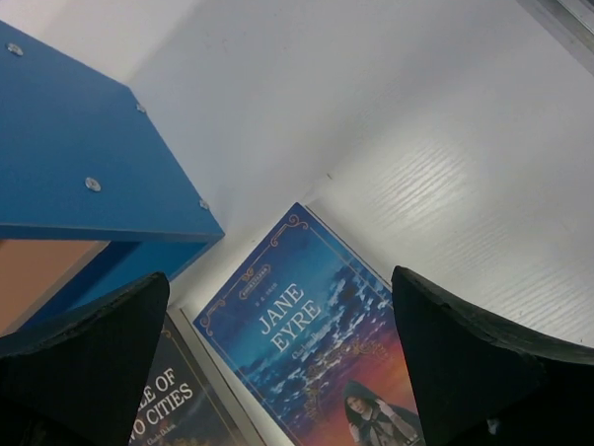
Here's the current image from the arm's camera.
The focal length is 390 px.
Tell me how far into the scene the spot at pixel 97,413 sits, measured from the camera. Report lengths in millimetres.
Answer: About 94 millimeters from the camera.
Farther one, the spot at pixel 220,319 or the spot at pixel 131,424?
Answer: The spot at pixel 220,319 is the more distant one.
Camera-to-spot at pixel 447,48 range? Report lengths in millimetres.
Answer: I'd estimate 321 millimeters.
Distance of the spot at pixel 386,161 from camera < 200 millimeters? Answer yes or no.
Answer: no
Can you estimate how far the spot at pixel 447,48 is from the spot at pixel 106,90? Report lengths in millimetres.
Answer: ~305 millimeters
